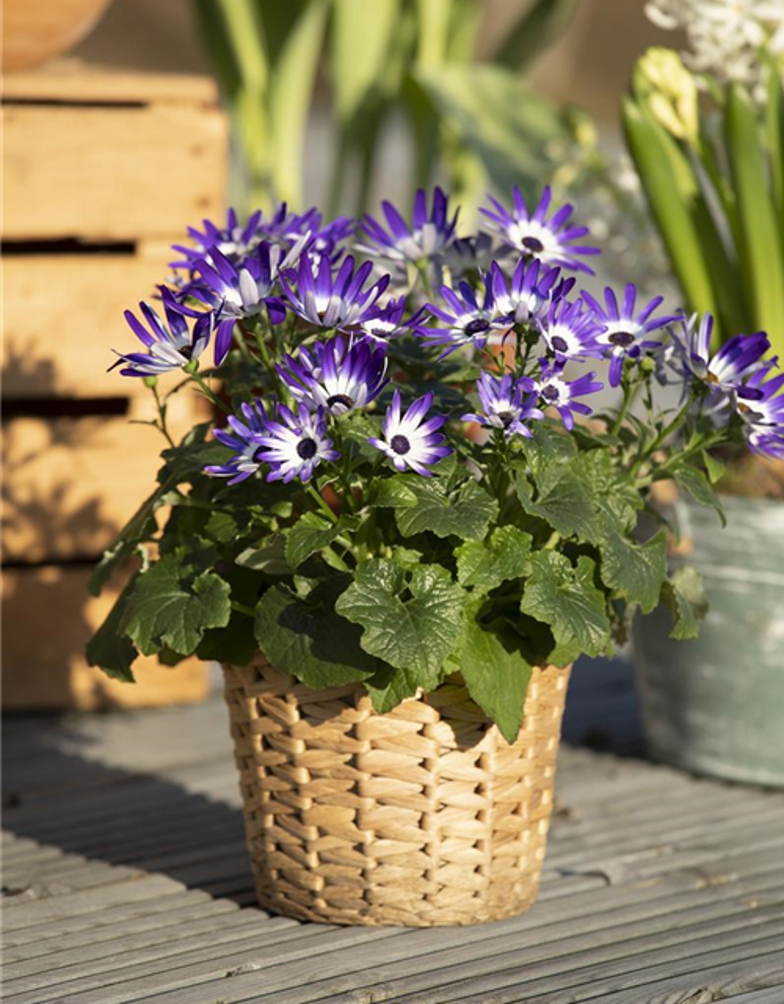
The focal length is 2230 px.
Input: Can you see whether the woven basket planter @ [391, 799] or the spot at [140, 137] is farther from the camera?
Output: spot at [140, 137]
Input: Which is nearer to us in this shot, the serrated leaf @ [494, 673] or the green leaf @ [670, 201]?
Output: serrated leaf
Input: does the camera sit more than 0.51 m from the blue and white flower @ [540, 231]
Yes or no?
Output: Yes.
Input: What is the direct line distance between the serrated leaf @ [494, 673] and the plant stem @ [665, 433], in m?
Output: 0.125
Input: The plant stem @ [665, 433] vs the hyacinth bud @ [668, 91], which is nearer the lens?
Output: plant stem
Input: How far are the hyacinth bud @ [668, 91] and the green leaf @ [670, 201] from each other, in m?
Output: 0.078
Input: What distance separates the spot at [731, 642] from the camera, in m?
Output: 1.165
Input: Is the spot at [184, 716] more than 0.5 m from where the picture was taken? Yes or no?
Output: Yes.
